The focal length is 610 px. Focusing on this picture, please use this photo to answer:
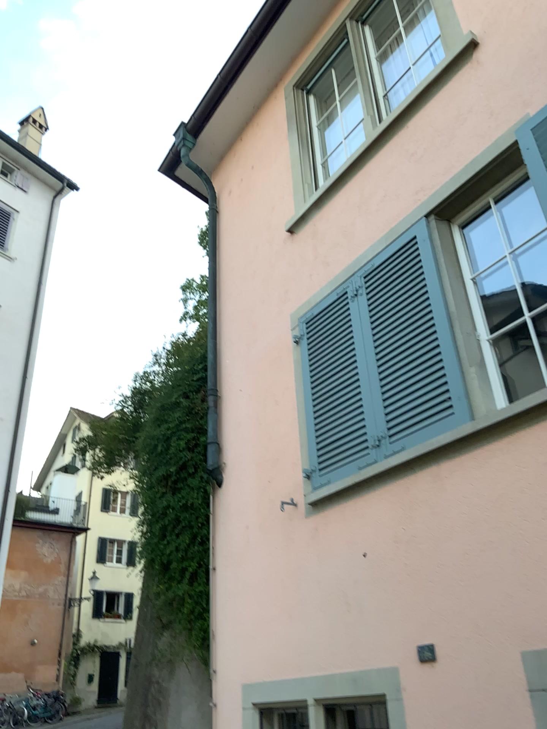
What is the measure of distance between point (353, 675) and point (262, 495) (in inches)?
62.4

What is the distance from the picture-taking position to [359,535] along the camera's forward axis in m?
3.73

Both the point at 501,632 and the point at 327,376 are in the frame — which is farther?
the point at 327,376

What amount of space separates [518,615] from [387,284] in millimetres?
2159

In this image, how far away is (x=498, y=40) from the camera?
147 inches

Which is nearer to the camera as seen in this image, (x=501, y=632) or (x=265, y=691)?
(x=501, y=632)

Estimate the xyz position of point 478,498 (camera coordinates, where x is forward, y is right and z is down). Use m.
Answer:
(3.08, 1.03, 0.69)

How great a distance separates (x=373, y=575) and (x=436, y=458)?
31.1 inches

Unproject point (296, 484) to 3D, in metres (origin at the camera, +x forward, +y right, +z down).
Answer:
(4.40, 0.16, 0.88)

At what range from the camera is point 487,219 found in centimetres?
440

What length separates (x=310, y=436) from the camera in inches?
173

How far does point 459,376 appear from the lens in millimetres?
3371

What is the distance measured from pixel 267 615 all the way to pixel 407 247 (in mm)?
2732

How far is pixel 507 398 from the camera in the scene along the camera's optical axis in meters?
3.17

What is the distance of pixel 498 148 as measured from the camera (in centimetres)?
353

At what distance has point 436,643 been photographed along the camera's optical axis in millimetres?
3068

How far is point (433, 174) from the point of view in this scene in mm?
3953

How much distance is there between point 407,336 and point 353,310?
24.2 inches

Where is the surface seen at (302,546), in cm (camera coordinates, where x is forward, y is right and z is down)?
(417, 19, 126)

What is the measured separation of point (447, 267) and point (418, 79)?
1.51 meters
